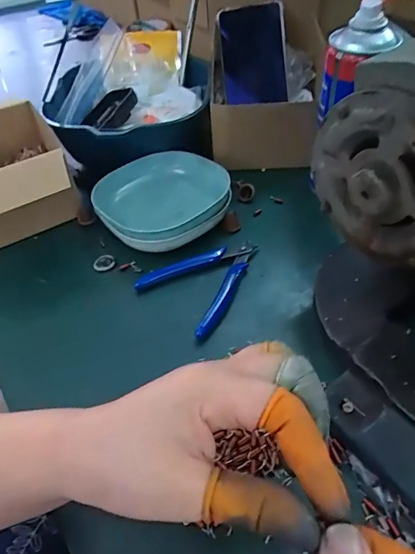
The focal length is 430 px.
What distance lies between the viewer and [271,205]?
0.471 metres

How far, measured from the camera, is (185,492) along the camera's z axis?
0.180 meters

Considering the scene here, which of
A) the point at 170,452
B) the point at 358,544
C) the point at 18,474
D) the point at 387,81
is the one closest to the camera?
the point at 358,544

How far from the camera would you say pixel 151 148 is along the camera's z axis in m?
0.493

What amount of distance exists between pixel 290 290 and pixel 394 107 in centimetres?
17.4

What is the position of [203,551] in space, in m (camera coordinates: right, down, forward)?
(-0.002, 0.164, 0.259)

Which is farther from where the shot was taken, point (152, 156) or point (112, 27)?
point (112, 27)

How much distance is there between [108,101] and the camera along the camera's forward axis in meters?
0.559

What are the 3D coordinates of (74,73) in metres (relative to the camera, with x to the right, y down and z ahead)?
(-0.170, -0.261, 0.556)

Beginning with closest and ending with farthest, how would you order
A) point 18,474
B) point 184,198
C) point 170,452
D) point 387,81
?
point 170,452, point 18,474, point 387,81, point 184,198

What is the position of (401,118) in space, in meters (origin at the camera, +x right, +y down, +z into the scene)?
(0.117, -0.095, 0.262)

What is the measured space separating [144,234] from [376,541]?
0.298 metres

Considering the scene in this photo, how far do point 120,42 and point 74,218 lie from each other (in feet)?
0.841

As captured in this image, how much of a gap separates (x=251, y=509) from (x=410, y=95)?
0.235m

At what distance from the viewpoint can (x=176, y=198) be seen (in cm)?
46.5

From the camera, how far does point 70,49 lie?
0.852m

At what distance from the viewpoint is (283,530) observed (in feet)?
0.558

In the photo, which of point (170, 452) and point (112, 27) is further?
point (112, 27)

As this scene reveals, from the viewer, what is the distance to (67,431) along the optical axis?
0.696 ft

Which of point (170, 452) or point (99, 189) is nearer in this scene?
point (170, 452)

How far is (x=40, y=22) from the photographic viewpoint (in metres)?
0.910

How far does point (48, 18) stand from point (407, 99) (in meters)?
0.926

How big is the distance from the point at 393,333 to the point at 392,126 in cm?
14.2
